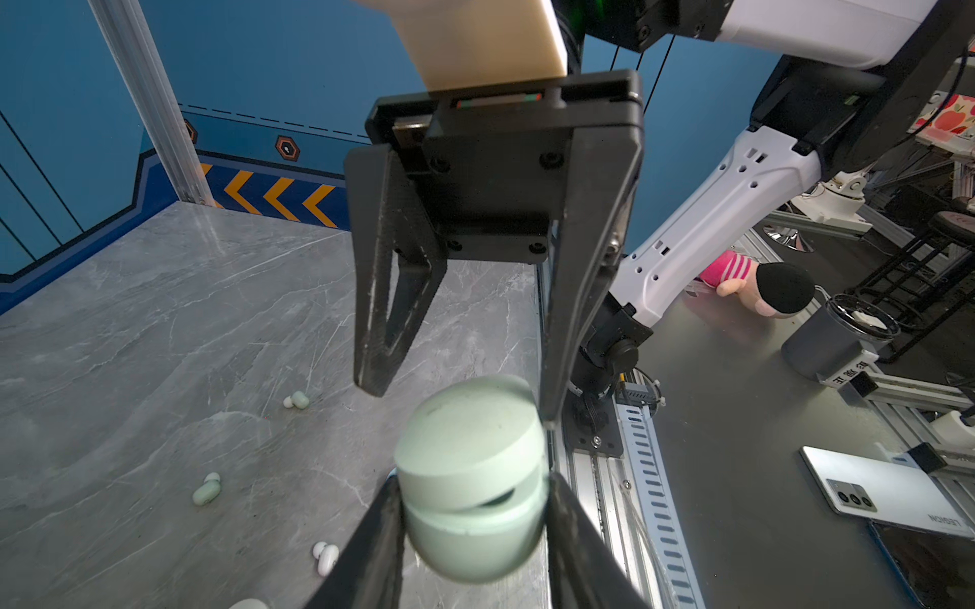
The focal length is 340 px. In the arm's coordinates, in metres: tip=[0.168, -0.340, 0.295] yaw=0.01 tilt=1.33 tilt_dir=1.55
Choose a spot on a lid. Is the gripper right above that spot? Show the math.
Lid: pixel (472, 442)
Spot straight below the gripper: (472, 495)
Error right in the picture ≈ -0.002 m
Error up in the picture ≈ 0.003 m
Picture right, in the arm's axes = (cos(yaw), sin(yaw)) = (cos(0.01), sin(0.01)) = (1.000, 0.010)
Picture up, in the arm's axes = (-sin(yaw), cos(yaw)) = (-0.010, 1.000)
Move = error right × picture right + error up × picture up = -0.002 × (1.000, 0.010) + 0.003 × (-0.010, 1.000) = (-0.002, 0.003) m
Goal = tip + move = (0.168, -0.340) + (-0.002, 0.003) = (0.166, -0.337) m
Length of the move = √((-0.002)² + 0.003²) = 0.004 m
Lined up (within 0.02 m)? 0.004 < 0.02, so yes
